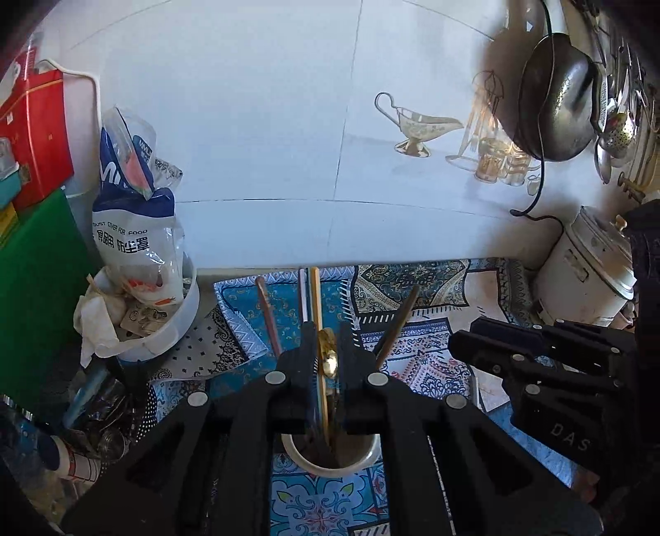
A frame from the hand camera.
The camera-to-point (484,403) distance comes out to 0.300m.
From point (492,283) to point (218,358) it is 0.546m.
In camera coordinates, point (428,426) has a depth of 0.061m.
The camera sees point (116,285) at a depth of 0.284m.
